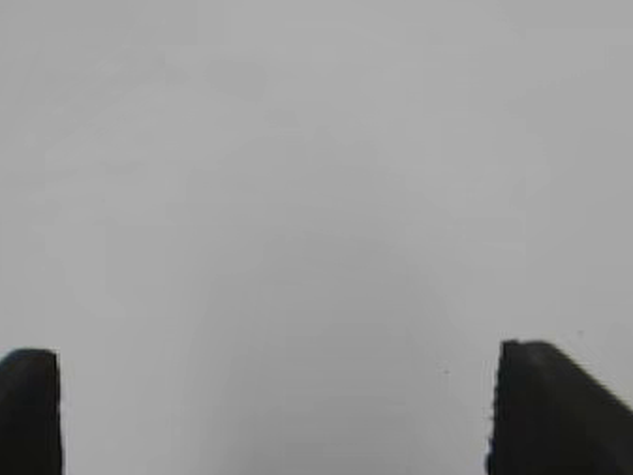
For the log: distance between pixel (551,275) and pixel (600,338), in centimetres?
3.5 cm
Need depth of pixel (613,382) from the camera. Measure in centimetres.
About 38.0 cm from the camera.
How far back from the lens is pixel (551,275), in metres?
Roughly 0.409 m.
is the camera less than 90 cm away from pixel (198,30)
yep
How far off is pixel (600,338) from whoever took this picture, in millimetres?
Maybe 391 mm.
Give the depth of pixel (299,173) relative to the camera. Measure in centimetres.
That's 43.8 cm.
